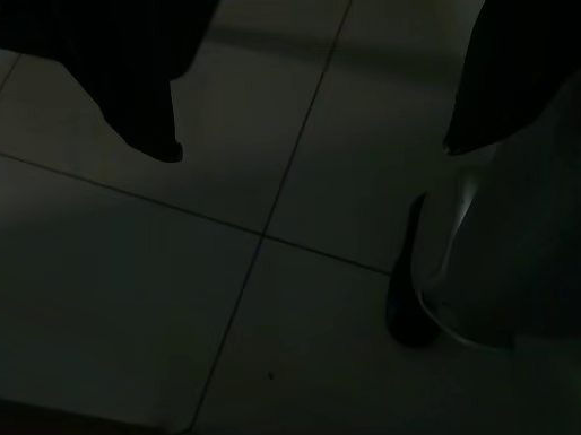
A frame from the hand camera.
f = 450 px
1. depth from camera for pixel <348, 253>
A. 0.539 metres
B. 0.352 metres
A. 0.539 metres
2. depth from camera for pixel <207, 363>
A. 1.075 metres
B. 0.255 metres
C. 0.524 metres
C. 0.524 metres
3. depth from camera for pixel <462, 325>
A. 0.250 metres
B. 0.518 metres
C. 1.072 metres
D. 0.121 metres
A. 0.250 metres
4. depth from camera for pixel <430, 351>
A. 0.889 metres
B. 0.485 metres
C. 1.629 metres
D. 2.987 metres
B. 0.485 metres
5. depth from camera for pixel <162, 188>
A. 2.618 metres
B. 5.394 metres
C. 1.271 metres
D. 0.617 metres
D. 0.617 metres
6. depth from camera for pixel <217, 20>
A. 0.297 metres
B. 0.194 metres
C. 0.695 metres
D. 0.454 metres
C. 0.695 metres
